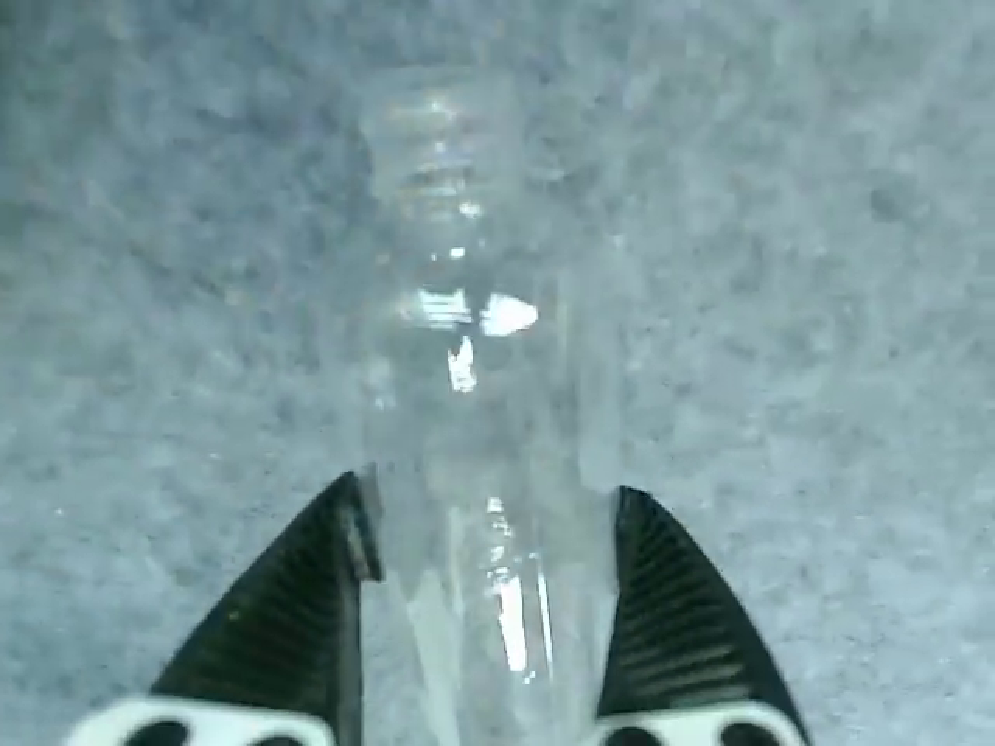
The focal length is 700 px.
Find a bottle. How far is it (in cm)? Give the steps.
Pixel: (471, 314)
Opposite edges: (365, 415), (610, 396)
Apparent size = sqrt((610 - 365)^2 + (415 - 396)^2) = 246 px
True size ≈ 4.7 cm
Depth = focal length * true size / apparent size = 700 * 4.7 / 246 = 13.4 cm
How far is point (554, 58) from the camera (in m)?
0.11
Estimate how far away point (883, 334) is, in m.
0.13
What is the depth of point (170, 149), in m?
0.12
